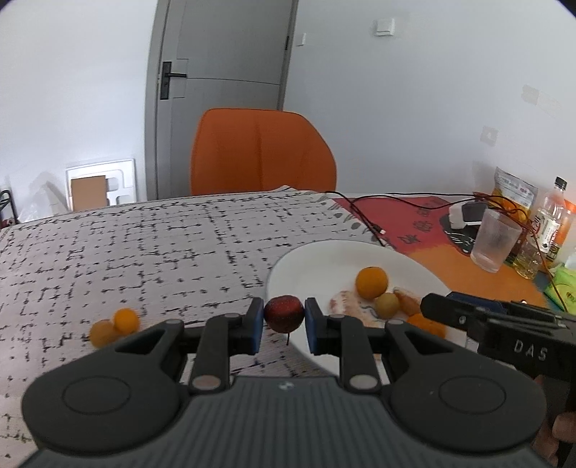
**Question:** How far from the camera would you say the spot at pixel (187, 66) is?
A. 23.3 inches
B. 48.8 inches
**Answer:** B. 48.8 inches

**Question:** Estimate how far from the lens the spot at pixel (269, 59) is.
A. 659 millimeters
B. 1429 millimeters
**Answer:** B. 1429 millimeters

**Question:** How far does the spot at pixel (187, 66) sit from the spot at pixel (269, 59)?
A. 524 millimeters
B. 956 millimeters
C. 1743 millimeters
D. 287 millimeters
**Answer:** A. 524 millimeters

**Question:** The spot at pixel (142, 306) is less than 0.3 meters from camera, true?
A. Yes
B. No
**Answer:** A. Yes

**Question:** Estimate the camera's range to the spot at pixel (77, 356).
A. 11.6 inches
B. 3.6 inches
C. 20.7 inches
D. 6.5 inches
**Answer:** D. 6.5 inches

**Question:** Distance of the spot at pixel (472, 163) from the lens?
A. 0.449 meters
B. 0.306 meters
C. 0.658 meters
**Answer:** C. 0.658 meters

